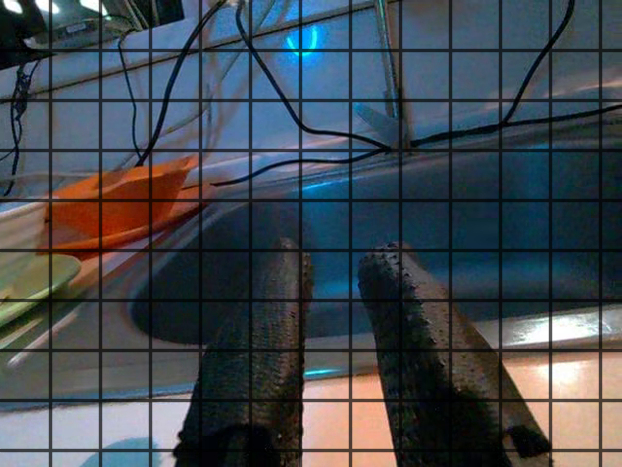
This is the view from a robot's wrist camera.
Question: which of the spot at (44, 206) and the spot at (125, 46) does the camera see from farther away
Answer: the spot at (125, 46)

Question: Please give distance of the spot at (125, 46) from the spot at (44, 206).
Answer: around 35.6 cm

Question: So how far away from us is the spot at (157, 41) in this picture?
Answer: around 53.1 cm

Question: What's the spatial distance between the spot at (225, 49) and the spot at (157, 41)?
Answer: around 9.5 cm

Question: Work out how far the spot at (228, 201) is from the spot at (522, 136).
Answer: around 37.7 cm

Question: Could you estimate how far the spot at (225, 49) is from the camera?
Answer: around 53.2 cm

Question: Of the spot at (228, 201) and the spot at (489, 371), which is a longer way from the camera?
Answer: the spot at (228, 201)

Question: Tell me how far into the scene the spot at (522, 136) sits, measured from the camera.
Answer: around 47.5 cm

